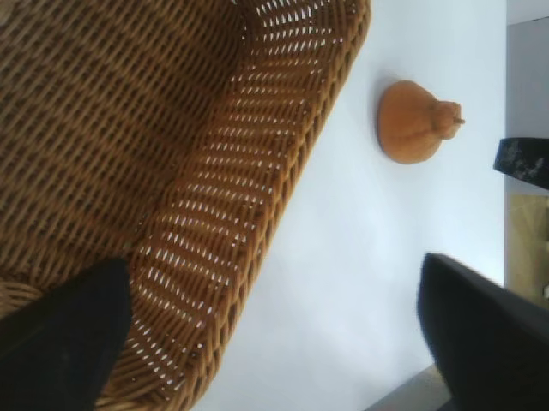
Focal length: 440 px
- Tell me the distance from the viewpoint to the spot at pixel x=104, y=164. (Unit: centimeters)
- Estimated at 25.8 cm.
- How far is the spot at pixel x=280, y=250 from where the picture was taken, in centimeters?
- Roughly 36.8 cm.
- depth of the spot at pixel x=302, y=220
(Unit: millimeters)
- Estimated at 382 mm.
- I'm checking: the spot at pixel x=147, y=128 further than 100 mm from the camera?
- Yes
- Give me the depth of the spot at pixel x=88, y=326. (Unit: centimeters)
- It's 9.2 cm away.
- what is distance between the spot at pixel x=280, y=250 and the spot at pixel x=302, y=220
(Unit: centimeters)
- Around 3.4 cm.
